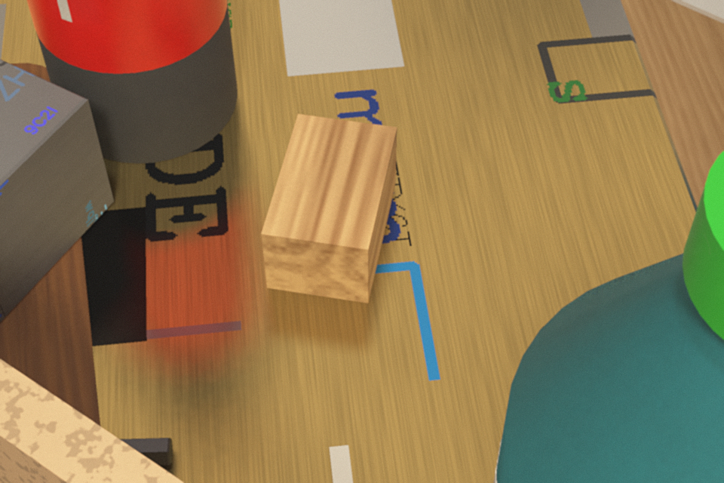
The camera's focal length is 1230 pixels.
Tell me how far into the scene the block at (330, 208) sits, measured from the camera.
Somewhere near 35.1 centimeters.
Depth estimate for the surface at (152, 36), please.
Roughly 35.7 centimeters.
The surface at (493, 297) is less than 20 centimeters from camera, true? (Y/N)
N
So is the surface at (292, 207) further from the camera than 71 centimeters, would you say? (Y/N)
N
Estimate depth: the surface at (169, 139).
Looks like 39.1 centimeters.
